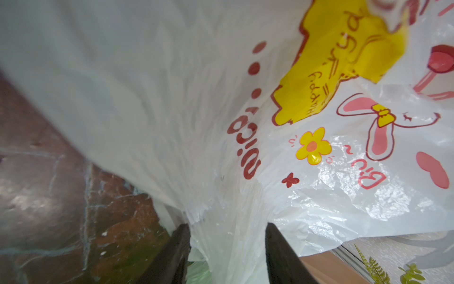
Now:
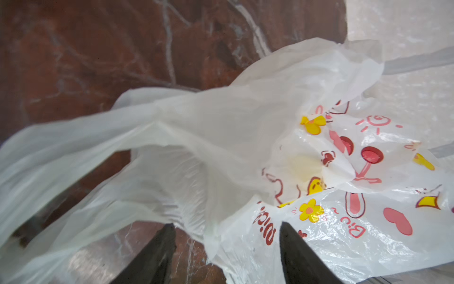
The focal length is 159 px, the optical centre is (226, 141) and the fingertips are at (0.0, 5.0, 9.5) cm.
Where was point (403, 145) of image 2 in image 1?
out of view
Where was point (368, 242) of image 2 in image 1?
[381, 195]
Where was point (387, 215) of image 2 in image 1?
[420, 161]
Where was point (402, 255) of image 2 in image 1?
[423, 212]
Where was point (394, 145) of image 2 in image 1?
out of view
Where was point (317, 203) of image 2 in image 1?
[325, 137]
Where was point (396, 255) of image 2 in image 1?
[413, 213]
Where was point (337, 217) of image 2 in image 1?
[348, 159]
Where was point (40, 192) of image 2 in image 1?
out of view
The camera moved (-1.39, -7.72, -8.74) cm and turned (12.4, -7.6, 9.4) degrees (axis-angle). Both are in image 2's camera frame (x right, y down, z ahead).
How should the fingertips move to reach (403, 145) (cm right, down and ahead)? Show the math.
Match in image 1: out of view, so can't triangulate
Estimated depth ~ 18.1 cm
Right of the camera ~ 20.3 cm
Down from the camera ~ 0.4 cm
Offset = (right, down, depth) - fingertips = (20.3, 0.4, 18.1) - (0.0, 5.0, 9.5) = (20.3, -4.6, 8.6) cm
If I closed now, would that point be between the fingertips? no
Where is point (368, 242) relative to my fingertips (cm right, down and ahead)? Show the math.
Match in image 1: (381, 195)
Lens distortion: small
Without the rotation = (381, 195) rotated by (-12.4, 7.6, -9.4) degrees = (460, 214)
Shift in x = 460 - 368 = 92 px
Pixels from centre = 460 - 226 = 234 px
Depth = (focal length * move right - pixels from centre * move ahead) / shift = (159 * (-1.39) - 234 * (-8.74)) / 92 = (-221.01 - (-2045.16)) / 92 = 1824.15 / 92 = 19.8 cm
Right of the camera ~ 17.8 cm
Down from the camera ~ 11.8 cm
Offset = (right, down, depth) - fingertips = (17.8, 11.8, 19.8) - (0.0, 5.0, 9.5) = (17.8, 6.8, 10.3) cm
If I closed now, would that point be between the fingertips? no
